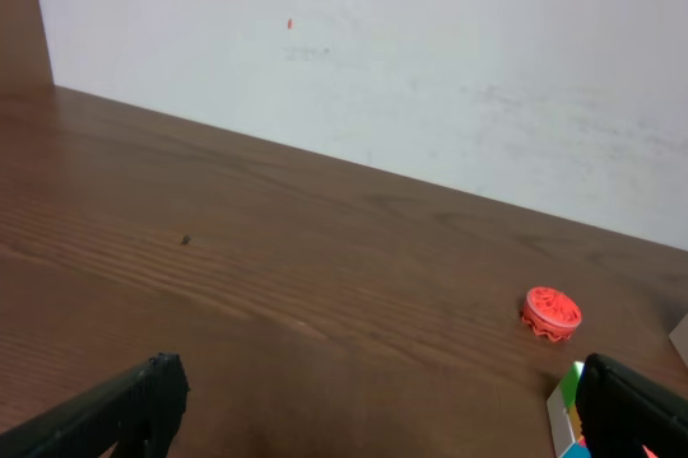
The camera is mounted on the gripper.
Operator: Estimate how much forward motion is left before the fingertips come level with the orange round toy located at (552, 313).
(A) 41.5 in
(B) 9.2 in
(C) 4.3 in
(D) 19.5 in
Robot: B
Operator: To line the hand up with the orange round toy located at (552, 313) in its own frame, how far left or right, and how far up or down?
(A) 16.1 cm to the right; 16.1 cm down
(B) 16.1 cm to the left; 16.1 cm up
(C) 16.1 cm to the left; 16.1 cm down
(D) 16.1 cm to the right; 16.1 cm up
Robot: A
